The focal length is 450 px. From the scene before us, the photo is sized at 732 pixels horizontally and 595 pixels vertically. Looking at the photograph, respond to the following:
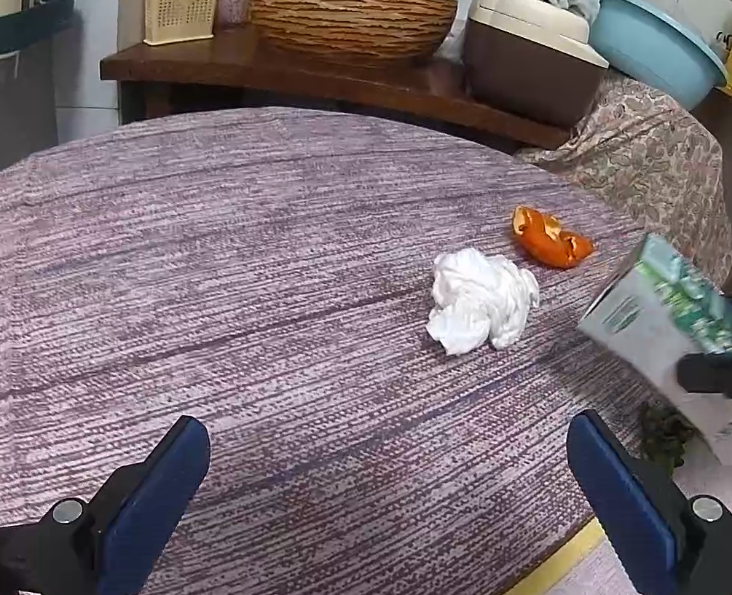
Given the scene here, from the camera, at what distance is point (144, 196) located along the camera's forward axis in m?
0.284

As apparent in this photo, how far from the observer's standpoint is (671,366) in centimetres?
15.8

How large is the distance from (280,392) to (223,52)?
2.215ft

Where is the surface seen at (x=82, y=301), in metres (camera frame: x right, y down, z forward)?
(-0.153, 0.003, 0.206)

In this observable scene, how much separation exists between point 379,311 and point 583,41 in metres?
0.592

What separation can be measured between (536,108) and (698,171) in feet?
1.173

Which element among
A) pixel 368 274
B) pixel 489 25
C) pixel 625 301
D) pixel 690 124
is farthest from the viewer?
pixel 690 124

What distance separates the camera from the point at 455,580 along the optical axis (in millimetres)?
144

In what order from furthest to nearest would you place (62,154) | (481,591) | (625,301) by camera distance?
1. (62,154)
2. (625,301)
3. (481,591)

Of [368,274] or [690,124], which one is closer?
[368,274]

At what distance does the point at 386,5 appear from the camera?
56.3 cm

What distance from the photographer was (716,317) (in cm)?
15.0

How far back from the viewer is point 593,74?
1.827ft

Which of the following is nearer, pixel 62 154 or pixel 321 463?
pixel 321 463

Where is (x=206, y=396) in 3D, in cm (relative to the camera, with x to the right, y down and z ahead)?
(-7.1, 4.4, 18.5)

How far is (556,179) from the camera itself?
441mm

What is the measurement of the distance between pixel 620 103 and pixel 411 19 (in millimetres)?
373

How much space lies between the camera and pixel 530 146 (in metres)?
0.656

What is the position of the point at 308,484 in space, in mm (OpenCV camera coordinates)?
(-23, 74, 166)

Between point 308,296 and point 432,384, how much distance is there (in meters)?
0.082

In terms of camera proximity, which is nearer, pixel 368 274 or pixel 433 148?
pixel 368 274

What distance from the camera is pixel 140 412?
0.562ft

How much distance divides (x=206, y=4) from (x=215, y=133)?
1.722 ft
